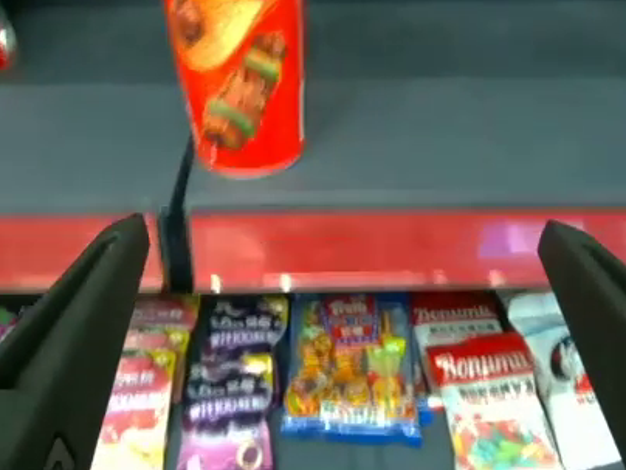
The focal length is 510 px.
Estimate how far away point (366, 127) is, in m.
0.32
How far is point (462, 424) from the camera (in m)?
0.59
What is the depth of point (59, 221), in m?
0.27
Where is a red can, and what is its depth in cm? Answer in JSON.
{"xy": [236, 72], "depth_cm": 24.2}
